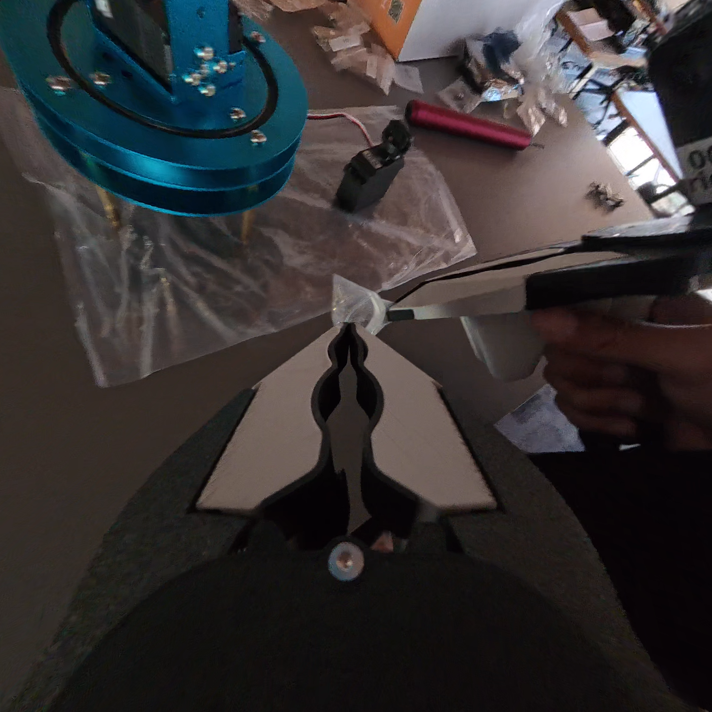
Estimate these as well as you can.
<question>How far does the camera sit from the dark red cylinder at column 468, row 125?</question>
<answer>34 centimetres</answer>
<question>nearer the camera? the black servo block at column 368, row 174 or the grey desk at column 34, row 387</question>
<answer>the grey desk</answer>
<question>How far back from the lens is point column 697, row 417?</question>
<answer>14 centimetres</answer>
<question>Which is at less depth: point column 9, row 428 or point column 288, row 483?</question>
<answer>point column 288, row 483</answer>
<question>Which is the far one, point column 659, row 152 or point column 590, row 170?</question>
<answer>point column 659, row 152</answer>
<question>Can you tell how far point column 406, row 394 is from the camera?</question>
<answer>9 centimetres</answer>
<question>At what distance from the camera does point column 277, row 331 appear?</question>
<answer>20 centimetres</answer>
